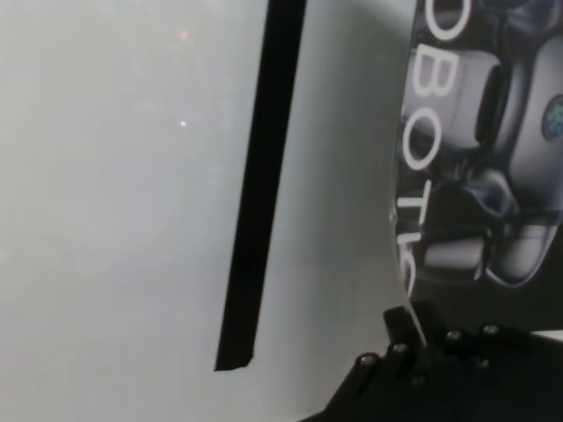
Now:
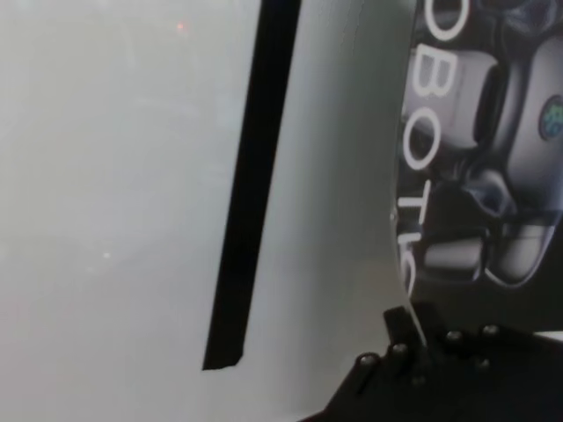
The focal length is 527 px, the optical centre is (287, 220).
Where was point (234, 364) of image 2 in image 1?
[245, 365]
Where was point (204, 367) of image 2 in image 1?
[216, 368]
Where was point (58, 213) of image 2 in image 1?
[77, 217]
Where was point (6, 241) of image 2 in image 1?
[28, 244]
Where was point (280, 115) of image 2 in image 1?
[289, 122]
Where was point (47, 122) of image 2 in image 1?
[67, 130]
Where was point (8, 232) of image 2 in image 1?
[29, 236]
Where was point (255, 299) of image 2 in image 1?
[265, 301]
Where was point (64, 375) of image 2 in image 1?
[81, 375]
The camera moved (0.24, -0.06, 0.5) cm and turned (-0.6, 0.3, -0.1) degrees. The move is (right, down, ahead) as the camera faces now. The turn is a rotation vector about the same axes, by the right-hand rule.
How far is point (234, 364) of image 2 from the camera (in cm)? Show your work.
Same point in image 1: (245, 365)
Lens distortion: small
With the camera's turn undone = (245, 365) rotated by (0.6, -0.3, 0.1) degrees = (242, 359)
Shift in x = 242 - 234 = 8 px, too small to triangulate
Estimated depth ≈ 20.1 cm
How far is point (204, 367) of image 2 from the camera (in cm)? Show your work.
Same point in image 1: (216, 368)
Lens distortion: small
With the camera's turn undone = (216, 368) rotated by (0.6, -0.3, 0.1) degrees = (213, 362)
Shift in x = 213 - 204 = 9 px, too small to triangulate
Estimated depth ≈ 19.4 cm
